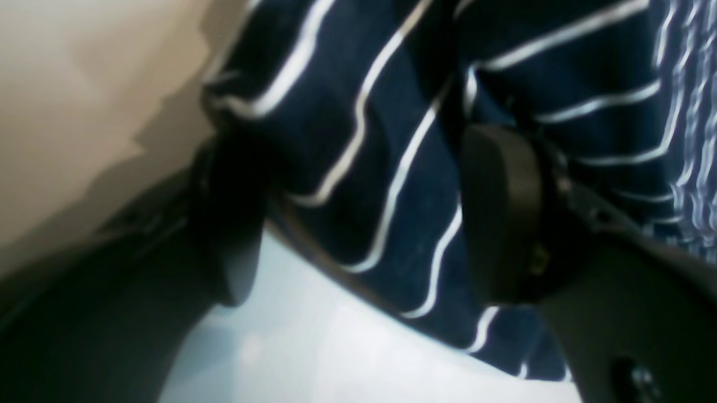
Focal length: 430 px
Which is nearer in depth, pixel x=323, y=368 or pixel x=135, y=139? pixel x=135, y=139
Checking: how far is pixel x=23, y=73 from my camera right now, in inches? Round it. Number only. 3
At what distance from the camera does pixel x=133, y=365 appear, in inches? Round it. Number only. 3
